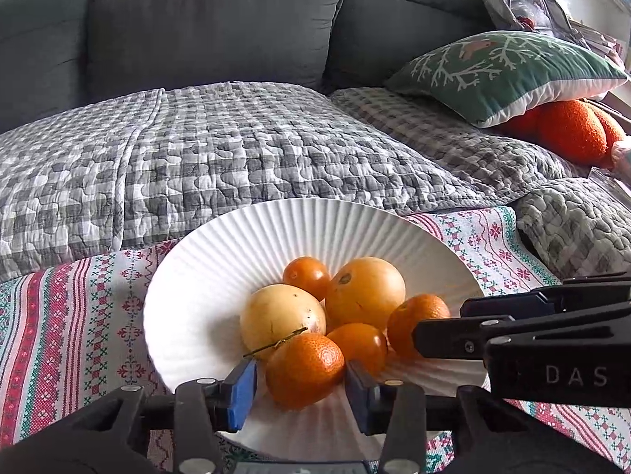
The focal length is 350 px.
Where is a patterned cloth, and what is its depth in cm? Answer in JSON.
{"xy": [30, 349], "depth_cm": 19.3}
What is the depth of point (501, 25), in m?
0.586
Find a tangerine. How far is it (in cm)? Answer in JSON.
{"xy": [304, 370], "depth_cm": 14.5}
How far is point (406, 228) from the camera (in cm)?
25.8
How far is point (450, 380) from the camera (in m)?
0.167
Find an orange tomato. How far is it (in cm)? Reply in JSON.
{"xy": [363, 343], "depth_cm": 17.7}
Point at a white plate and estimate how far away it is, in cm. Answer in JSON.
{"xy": [239, 253], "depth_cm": 24.7}
